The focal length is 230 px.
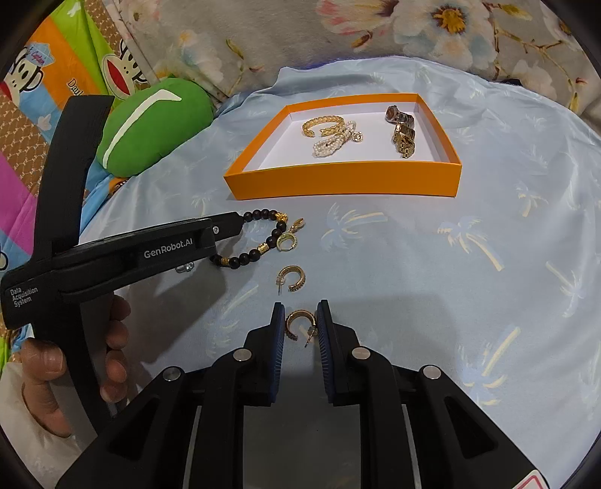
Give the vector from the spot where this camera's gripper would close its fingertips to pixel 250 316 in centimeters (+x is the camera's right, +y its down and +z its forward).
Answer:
(-3.3, 0.3, 1.0)

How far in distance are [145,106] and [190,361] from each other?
637mm

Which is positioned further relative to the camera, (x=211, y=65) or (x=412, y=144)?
(x=211, y=65)

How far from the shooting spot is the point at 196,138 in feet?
1.367

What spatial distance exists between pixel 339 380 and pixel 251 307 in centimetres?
8.7

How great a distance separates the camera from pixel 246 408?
10.2cm

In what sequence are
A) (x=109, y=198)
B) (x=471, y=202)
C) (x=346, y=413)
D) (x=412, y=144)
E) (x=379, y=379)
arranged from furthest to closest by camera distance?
(x=109, y=198)
(x=412, y=144)
(x=471, y=202)
(x=346, y=413)
(x=379, y=379)

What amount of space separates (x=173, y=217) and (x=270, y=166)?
0.131 metres

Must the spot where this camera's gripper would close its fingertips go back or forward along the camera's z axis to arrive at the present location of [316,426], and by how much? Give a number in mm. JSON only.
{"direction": "back", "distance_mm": 40}

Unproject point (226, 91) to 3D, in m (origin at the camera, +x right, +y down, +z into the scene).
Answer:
(-0.205, -0.435, 0.493)

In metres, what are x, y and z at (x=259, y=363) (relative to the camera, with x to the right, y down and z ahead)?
(-0.016, 0.040, 0.077)

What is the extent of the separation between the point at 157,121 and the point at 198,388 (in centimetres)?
61.4

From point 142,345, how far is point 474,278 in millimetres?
242

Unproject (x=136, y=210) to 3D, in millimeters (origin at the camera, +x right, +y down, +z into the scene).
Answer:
(-270, -69, 305)

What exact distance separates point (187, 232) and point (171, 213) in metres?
0.186

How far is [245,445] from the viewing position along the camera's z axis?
8.8cm

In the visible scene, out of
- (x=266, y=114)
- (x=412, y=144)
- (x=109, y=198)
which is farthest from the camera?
(x=109, y=198)

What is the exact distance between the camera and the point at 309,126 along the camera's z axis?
29.7cm

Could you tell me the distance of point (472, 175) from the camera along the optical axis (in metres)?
0.164

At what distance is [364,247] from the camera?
0.150 m

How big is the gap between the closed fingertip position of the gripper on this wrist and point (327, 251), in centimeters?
4.9

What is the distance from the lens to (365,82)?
0.312 m

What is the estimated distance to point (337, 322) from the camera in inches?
4.84

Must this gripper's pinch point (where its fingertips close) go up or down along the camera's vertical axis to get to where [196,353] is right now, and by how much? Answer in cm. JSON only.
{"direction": "down", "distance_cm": 2.8}

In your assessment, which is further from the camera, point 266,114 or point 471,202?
point 266,114

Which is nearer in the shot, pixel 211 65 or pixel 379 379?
pixel 379 379

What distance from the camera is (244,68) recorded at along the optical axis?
42.8 centimetres
